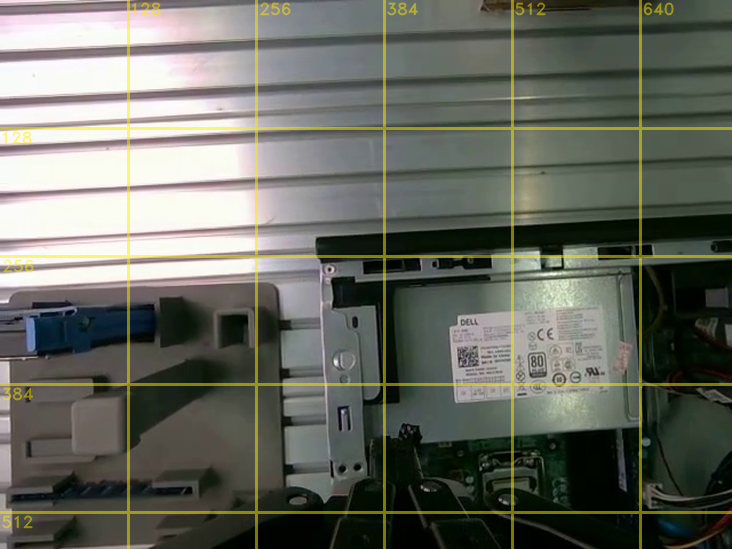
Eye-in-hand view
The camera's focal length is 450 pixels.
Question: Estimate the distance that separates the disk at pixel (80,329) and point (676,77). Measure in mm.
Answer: The distance is about 493 mm.

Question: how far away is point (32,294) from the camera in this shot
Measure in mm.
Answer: About 366 mm.

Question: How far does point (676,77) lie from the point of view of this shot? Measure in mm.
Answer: 389 mm.

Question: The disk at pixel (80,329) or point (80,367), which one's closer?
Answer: The disk at pixel (80,329), I think.

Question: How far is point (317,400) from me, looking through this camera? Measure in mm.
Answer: 374 mm from the camera.

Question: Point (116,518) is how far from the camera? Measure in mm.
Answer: Somewhere near 359 mm.

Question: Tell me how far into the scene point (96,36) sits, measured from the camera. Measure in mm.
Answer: 379 mm from the camera.

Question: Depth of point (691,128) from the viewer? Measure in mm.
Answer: Depth: 388 mm.

